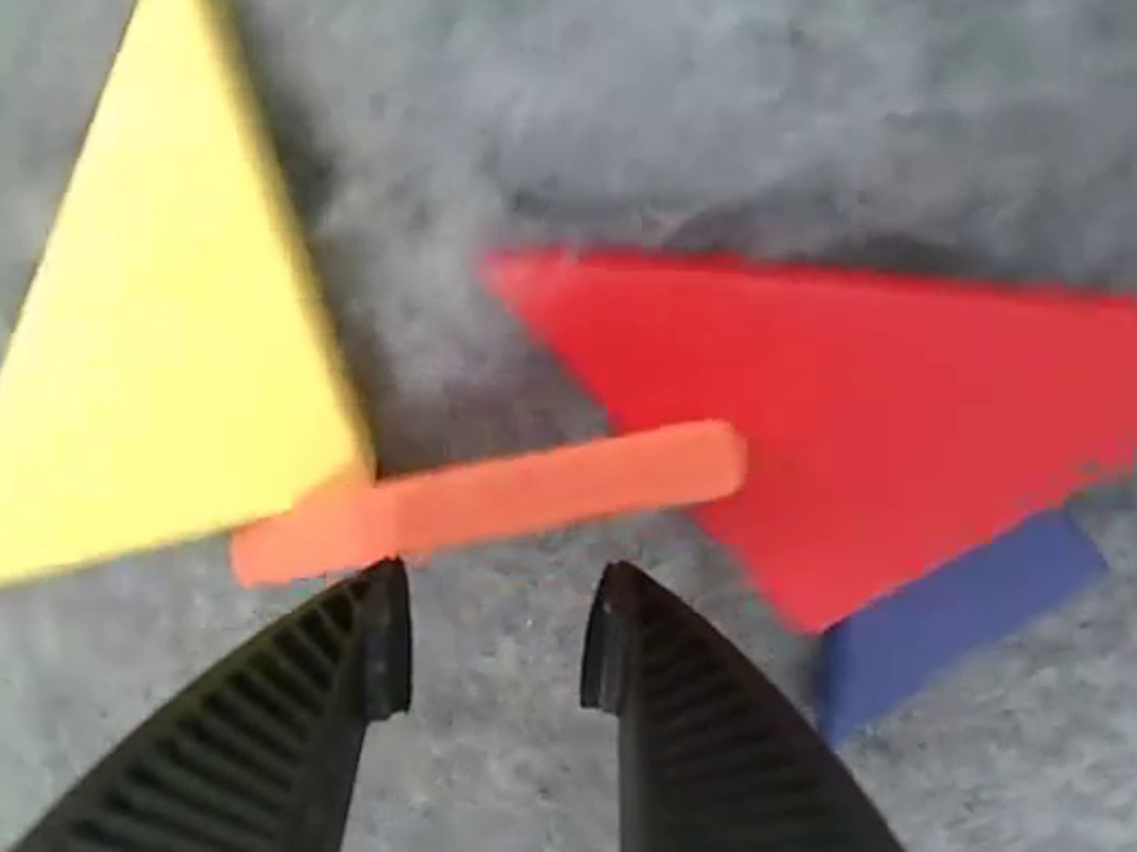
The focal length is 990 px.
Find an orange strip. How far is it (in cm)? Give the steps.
Position in the image: (489, 500)
Edges: (233, 546), (745, 449)
Span in the image = √((745 − 233)² + (546 − 449)²) = 521 px
Physical span ≈ 7.4 cm
Distance from the camera = focal length × physical span ÷ span in the image = 990 × 7.4 ÷ 521 = 14.1 cm
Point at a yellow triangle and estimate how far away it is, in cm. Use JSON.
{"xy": [150, 351], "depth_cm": 12.8}
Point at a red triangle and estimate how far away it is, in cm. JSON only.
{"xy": [840, 406], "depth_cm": 12.8}
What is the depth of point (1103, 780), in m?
0.167
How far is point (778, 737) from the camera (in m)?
0.097
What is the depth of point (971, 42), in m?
0.115
